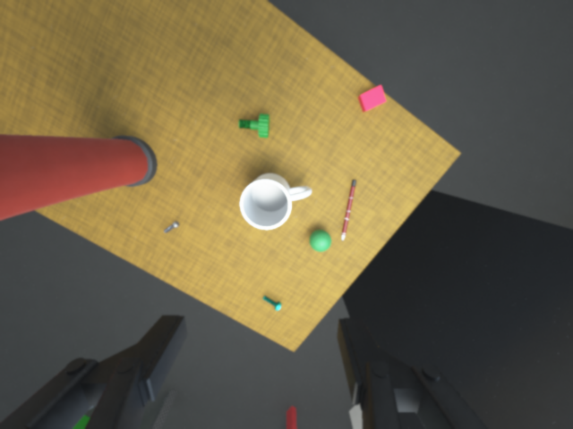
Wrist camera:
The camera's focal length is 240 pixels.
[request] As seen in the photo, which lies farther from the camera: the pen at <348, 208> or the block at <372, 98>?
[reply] pen
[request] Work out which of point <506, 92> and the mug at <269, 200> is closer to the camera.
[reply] mug at <269, 200>
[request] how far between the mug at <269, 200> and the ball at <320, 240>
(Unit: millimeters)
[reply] 121
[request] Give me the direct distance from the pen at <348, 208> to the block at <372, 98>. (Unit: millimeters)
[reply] 192
